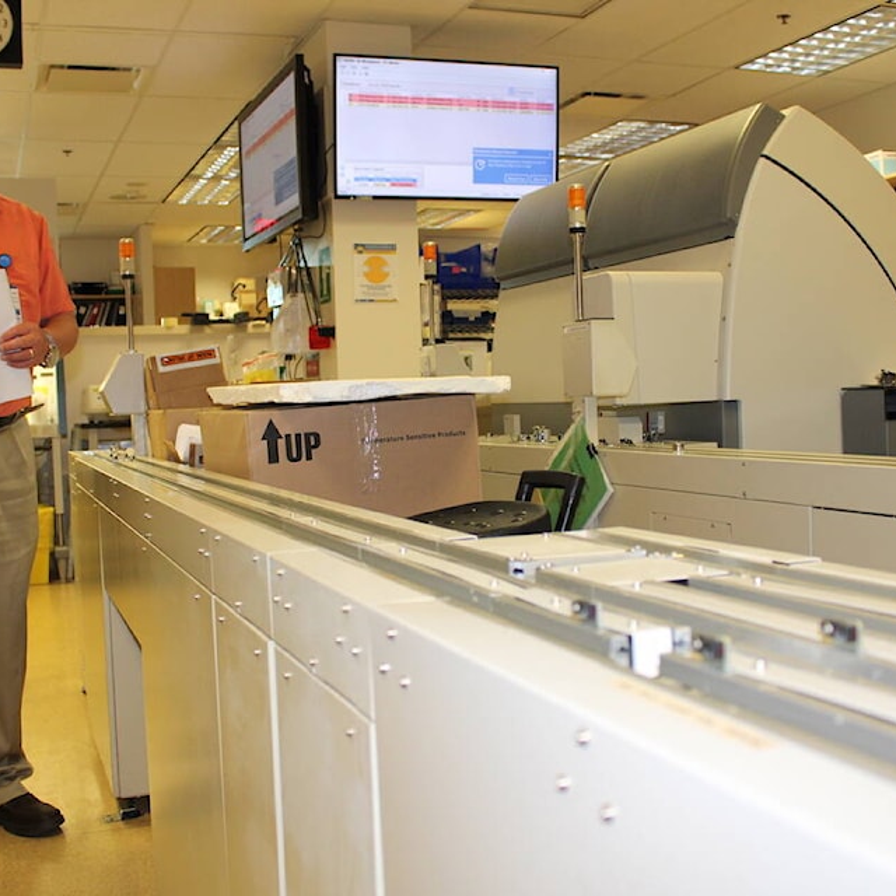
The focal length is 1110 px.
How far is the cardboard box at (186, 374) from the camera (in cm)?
302.1
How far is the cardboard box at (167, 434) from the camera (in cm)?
278.7
